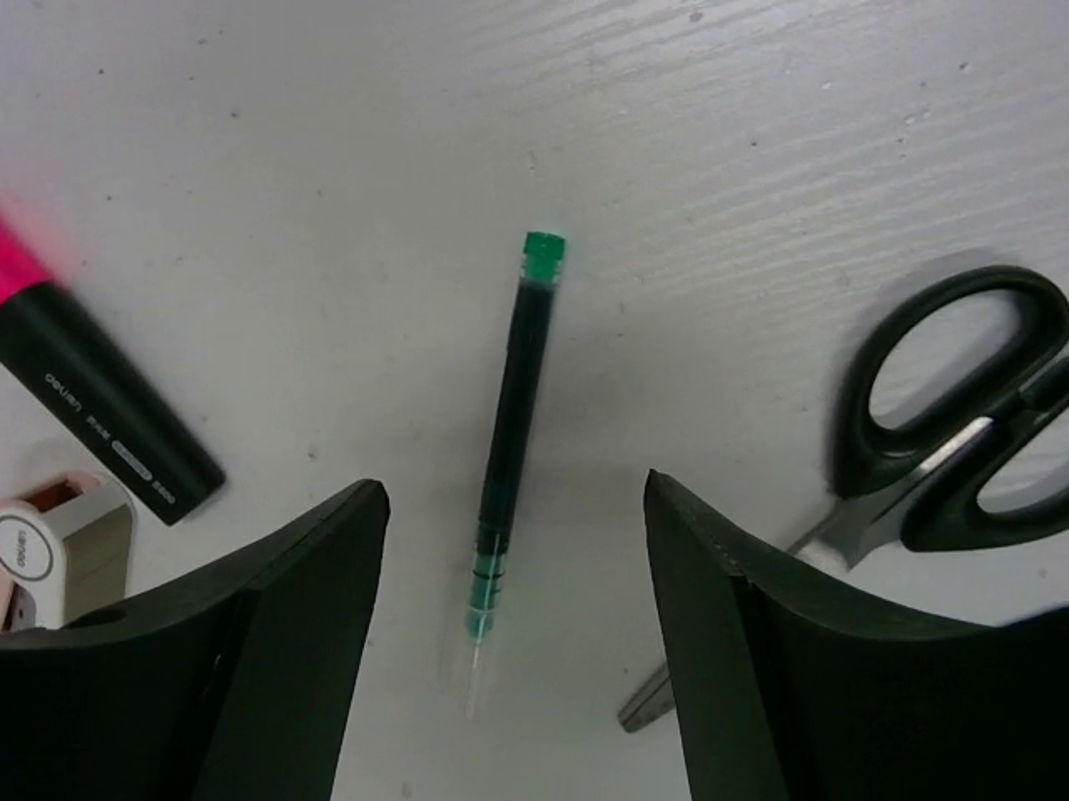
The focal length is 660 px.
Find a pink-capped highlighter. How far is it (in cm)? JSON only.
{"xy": [57, 351], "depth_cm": 17.7}
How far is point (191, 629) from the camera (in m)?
0.067
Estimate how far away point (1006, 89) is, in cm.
13.4
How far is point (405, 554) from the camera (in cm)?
19.4
